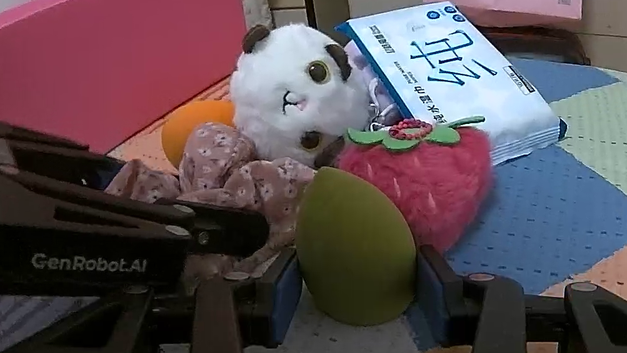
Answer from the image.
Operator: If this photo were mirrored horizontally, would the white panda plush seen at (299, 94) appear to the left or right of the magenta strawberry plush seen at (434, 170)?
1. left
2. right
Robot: 2.
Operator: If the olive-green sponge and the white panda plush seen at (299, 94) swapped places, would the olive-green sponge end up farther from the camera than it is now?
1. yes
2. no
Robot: 1.
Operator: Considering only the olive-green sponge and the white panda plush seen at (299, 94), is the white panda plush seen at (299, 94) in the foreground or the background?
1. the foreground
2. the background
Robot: 2.
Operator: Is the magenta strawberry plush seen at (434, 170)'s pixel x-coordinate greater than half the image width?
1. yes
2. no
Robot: 1.
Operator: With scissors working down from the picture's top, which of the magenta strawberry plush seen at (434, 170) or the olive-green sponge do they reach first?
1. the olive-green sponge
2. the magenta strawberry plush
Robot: 2.
